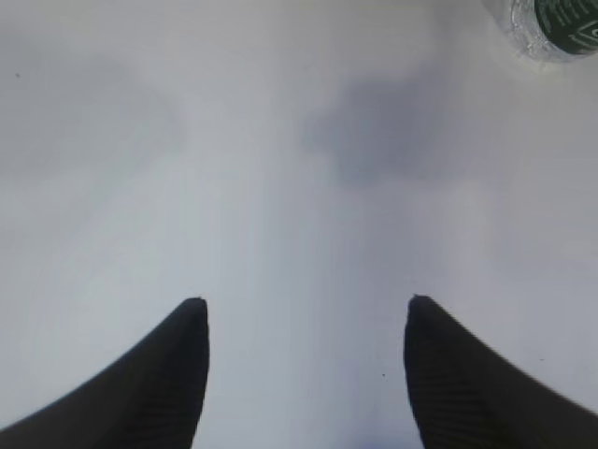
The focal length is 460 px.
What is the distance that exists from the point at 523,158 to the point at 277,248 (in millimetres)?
158

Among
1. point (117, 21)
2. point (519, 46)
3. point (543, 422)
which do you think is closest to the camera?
point (543, 422)

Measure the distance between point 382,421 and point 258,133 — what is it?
18.9cm

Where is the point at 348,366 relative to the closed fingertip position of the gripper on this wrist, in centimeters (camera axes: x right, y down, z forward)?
(2.7, 6.3, 15.7)

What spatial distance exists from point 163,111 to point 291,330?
146mm

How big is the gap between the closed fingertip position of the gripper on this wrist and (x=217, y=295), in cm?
15.5

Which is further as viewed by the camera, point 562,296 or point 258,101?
point 562,296

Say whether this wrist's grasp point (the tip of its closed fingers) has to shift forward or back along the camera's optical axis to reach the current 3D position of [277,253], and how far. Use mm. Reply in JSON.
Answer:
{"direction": "forward", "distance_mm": 148}

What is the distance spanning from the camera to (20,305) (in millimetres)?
256

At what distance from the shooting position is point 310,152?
266mm

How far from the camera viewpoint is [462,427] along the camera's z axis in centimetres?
8.4

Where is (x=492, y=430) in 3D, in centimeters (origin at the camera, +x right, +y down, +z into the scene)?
(2.9, 3.3, 7.0)

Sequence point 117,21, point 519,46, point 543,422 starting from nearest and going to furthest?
point 543,422
point 117,21
point 519,46

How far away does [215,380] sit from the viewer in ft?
0.885

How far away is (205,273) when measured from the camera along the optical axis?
0.869ft

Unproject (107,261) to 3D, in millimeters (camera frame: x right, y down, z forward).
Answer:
(-107, 29, 259)

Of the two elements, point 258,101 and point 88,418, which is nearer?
point 88,418

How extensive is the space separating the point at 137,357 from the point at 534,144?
267 mm

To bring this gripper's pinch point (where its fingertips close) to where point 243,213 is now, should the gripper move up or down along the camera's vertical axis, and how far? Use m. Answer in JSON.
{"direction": "up", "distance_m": 0.029}

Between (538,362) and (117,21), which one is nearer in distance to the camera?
(117,21)

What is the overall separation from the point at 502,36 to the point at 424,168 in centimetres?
9.0

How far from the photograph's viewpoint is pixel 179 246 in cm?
26.2

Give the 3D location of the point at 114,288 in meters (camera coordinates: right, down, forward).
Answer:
(-0.104, 0.045, 0.260)

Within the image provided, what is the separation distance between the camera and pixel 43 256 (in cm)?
25.5

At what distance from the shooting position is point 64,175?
254 millimetres

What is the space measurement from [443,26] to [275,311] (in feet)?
0.632

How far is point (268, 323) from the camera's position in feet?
0.889
